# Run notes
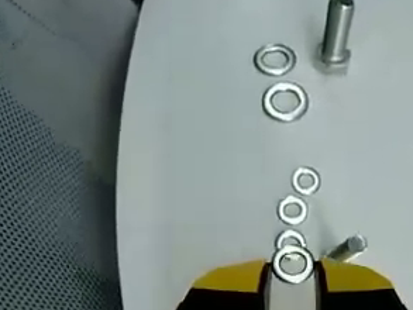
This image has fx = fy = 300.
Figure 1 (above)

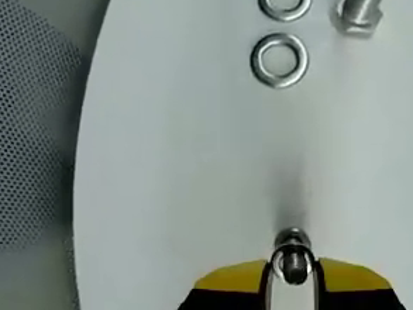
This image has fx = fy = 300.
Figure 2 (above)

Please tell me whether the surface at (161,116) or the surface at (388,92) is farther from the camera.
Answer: the surface at (161,116)
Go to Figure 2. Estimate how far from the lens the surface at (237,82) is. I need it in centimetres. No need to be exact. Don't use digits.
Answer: eighteen centimetres
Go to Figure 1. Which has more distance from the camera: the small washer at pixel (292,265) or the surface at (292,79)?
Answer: the surface at (292,79)
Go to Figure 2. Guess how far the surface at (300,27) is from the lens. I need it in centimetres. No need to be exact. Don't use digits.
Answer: seventeen centimetres
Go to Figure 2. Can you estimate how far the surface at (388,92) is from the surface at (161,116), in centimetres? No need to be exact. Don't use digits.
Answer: fourteen centimetres
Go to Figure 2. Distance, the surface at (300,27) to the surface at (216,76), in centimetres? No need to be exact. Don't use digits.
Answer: six centimetres
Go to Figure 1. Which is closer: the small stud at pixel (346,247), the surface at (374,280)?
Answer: the surface at (374,280)
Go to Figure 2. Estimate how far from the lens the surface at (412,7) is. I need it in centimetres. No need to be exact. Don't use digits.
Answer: fifteen centimetres
